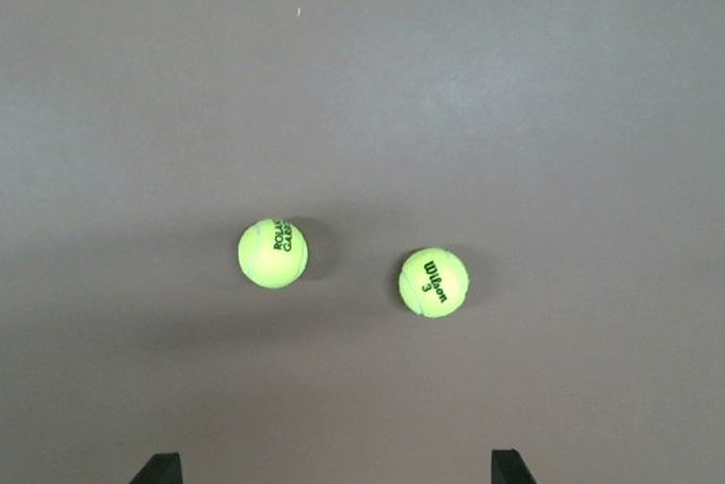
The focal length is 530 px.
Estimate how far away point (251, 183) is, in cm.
53.7
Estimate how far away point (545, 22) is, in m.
0.500
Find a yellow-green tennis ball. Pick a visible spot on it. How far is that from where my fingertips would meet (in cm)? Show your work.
Where the fingertips would meet: pixel (337, 460), depth ≈ 16.4 cm
Yellow-green tennis ball: pixel (274, 250), depth ≈ 48.8 cm
Forward = object depth - fingertip depth = 48.8 - 16.4 = 32.4 cm
Right of the fingertips ≈ -8.0 cm
Down from the fingertips ≈ -7.8 cm
Total distance = √(forward² + right² + down²) = √(32.4² + (-8.0)² + (-7.8)²) = 34.3 cm
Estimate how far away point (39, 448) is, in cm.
60.4
